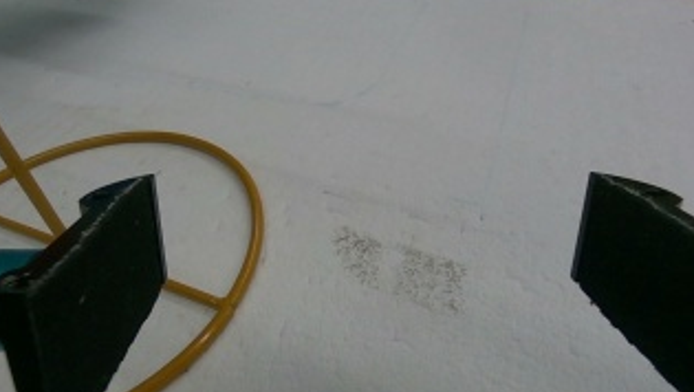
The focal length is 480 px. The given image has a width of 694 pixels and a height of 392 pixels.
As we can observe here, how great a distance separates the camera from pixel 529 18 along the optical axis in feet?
1.087

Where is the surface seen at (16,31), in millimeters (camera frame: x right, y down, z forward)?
(-281, -140, 382)

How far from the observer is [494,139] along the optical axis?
23.5 centimetres

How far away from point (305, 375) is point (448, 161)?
0.119 metres

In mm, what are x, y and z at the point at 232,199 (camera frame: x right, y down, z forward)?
(-52, 1, 214)

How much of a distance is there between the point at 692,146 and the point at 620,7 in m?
0.158

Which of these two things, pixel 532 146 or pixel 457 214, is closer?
pixel 457 214

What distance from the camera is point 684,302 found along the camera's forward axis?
0.075 meters

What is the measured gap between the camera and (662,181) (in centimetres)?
20.8

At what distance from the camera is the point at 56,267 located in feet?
0.205

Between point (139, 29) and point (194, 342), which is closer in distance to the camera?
point (194, 342)

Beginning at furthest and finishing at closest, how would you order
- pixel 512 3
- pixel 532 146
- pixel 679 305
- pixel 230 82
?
pixel 512 3, pixel 230 82, pixel 532 146, pixel 679 305

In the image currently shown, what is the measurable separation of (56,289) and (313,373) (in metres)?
0.105

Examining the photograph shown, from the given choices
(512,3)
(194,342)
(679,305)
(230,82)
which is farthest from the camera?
(512,3)

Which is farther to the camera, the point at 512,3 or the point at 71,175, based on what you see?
the point at 512,3

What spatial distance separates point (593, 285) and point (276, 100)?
0.210 metres

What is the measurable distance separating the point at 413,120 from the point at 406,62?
62mm

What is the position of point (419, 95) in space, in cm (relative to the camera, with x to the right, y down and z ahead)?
(4.0, -5.6, 26.7)

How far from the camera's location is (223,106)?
0.272m

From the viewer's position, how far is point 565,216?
0.196 m

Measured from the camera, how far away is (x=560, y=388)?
0.147 metres

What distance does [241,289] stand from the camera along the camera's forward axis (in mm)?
174
